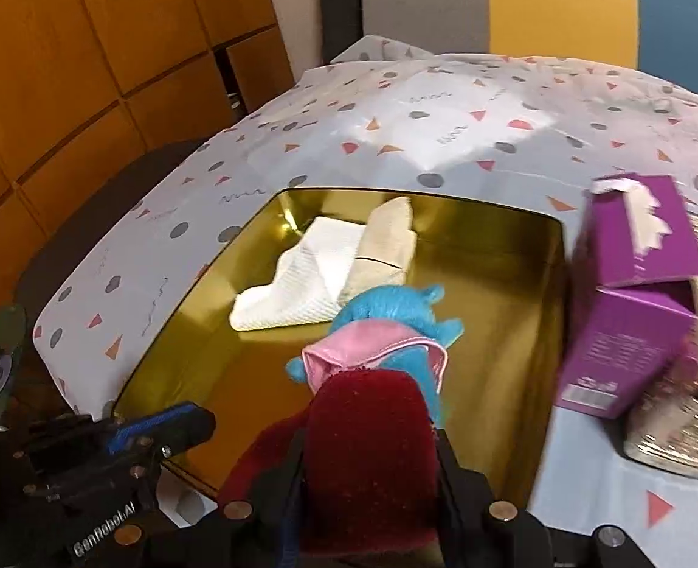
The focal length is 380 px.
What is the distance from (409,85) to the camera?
57.6cm

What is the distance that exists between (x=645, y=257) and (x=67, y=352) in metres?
0.565

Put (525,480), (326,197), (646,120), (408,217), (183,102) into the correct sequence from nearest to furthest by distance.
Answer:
(525,480)
(408,217)
(326,197)
(646,120)
(183,102)

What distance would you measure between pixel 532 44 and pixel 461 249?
775 millimetres

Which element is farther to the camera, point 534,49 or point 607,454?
point 534,49

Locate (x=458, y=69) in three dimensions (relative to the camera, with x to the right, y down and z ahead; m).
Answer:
(0.225, -0.476, 0.692)

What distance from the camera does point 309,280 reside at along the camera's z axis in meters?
0.301

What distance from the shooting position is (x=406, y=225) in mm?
310

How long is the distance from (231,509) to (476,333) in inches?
9.19

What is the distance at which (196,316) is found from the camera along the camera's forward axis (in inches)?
11.82

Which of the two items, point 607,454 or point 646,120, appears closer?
point 607,454

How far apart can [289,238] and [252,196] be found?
136 mm

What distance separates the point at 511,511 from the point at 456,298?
237mm

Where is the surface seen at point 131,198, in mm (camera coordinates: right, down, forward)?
(-433, -184, 647)

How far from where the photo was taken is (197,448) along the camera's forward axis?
0.247 meters

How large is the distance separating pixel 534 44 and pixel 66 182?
122.4cm

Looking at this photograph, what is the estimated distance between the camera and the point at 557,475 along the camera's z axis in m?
0.184

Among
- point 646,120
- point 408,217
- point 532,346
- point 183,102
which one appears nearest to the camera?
point 532,346

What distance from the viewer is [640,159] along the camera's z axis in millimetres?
418

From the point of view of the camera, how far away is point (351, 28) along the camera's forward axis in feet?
3.271

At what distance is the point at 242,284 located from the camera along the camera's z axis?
349mm

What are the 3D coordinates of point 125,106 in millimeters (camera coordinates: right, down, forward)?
(-642, -536, 854)

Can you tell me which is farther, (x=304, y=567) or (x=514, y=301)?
(x=514, y=301)
